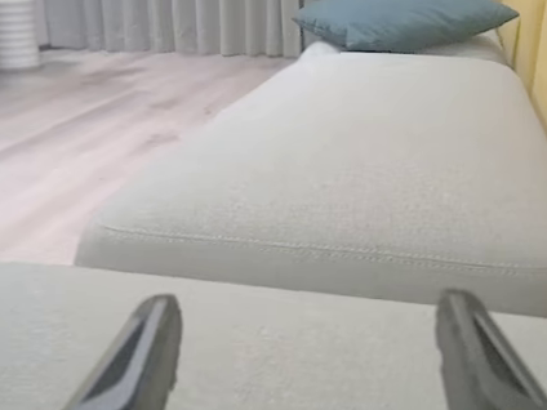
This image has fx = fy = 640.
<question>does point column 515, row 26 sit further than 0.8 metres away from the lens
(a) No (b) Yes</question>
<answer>b</answer>
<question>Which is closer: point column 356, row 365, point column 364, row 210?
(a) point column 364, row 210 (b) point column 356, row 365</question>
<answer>b</answer>
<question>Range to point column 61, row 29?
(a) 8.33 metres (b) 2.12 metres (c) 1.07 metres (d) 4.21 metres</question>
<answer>d</answer>
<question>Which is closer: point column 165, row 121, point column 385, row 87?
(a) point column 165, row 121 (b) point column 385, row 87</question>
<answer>b</answer>
